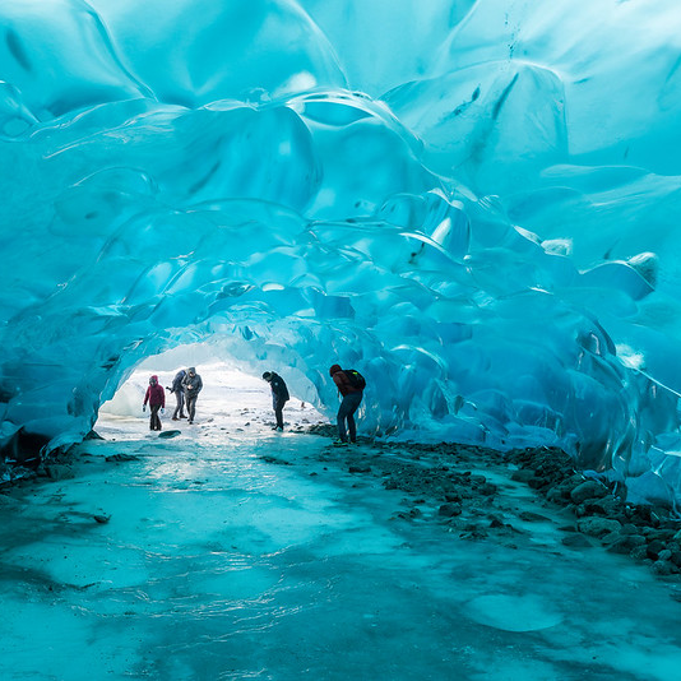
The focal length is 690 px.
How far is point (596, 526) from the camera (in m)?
6.004
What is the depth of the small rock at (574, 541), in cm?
561.7
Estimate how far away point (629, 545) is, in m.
5.355
